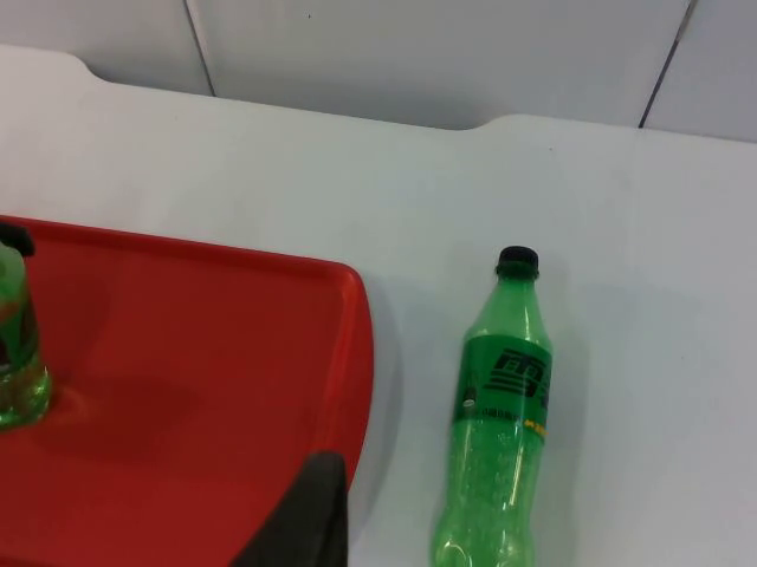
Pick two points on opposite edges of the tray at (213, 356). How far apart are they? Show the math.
Physical size ≈ 23.0 cm
Opposite edges: (53, 391), (371, 391)
Size in pixels = 371 − 53 = 318 px
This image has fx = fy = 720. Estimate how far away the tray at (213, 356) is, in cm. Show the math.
Distance = focal length × physical size / size in pixels = 720 × 23.0 / 318 = 52.1 cm
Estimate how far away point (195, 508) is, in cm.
48.3
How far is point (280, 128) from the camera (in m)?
0.644
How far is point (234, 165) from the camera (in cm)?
62.5
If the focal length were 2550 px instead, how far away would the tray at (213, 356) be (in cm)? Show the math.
Distance = focal length × physical size / size in pixels = 2550 × 23.0 / 318 = 184.4 cm
